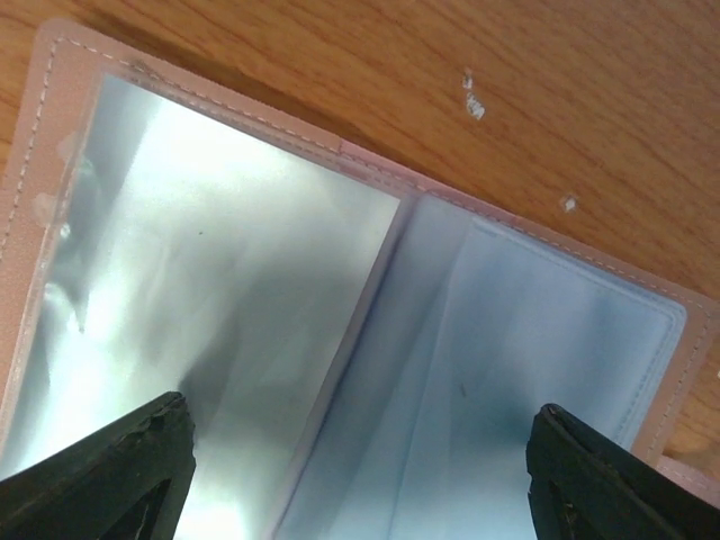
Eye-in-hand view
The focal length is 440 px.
Say the depth of the spot at [483, 421]. In inches, please. Just the number.
=> 4.2
What distance is the spot at [163, 273] from the camera at? In inches, please. Just the number.
=> 3.8
Is the spot at [650, 425] in excess of 3 inches from the lens? Reply YES or NO.
=> YES.
the depth at the spot at [633, 448]? In inches, please. Just the number.
=> 4.5
Depth of the spot at [420, 164] from the viewer? In inches, please. Just the number.
=> 3.9
In this picture, how far from the camera is the spot at [226, 203]? In inches, please. Just the number.
=> 3.7
What's the depth of the spot at [388, 407] in this frame? In inches, please. Just the number.
=> 4.1
